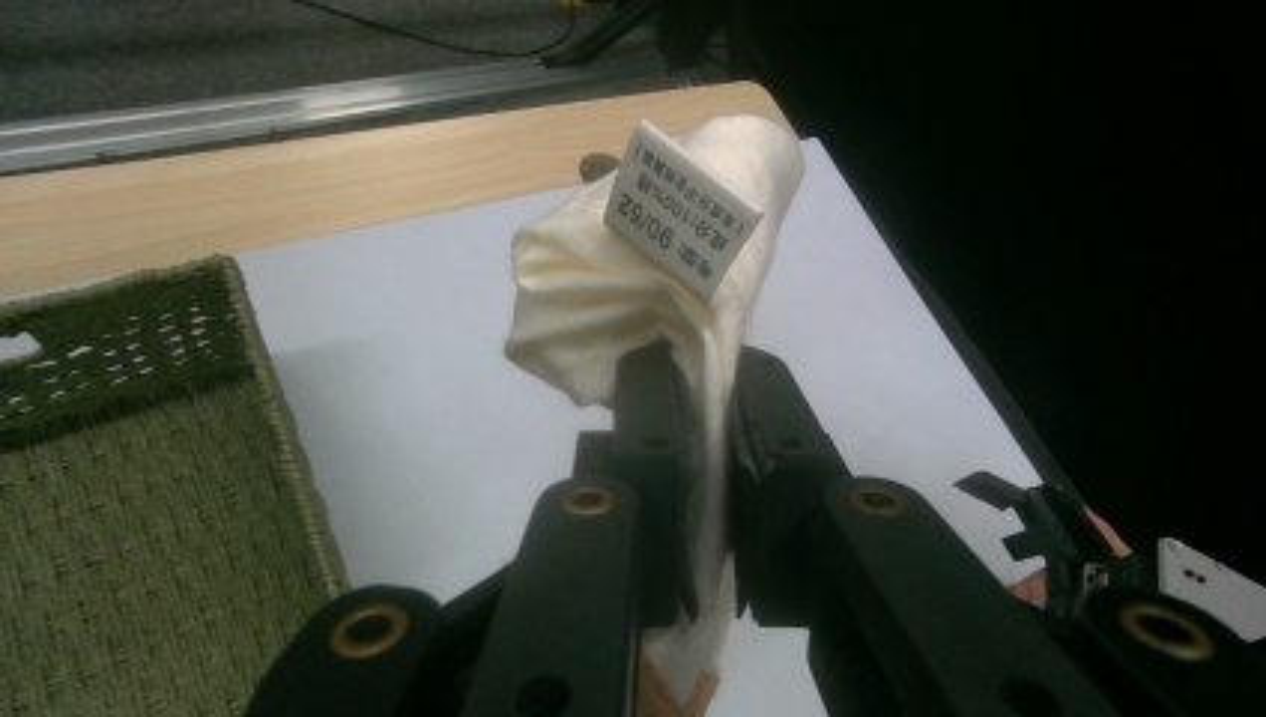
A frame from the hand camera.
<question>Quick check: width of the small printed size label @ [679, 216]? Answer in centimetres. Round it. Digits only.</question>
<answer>2</answer>
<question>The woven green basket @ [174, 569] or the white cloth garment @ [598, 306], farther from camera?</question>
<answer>woven green basket</answer>
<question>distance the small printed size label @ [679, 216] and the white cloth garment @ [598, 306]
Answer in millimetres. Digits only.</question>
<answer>23</answer>
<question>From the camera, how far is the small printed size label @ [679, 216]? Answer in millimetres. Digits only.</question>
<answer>92</answer>
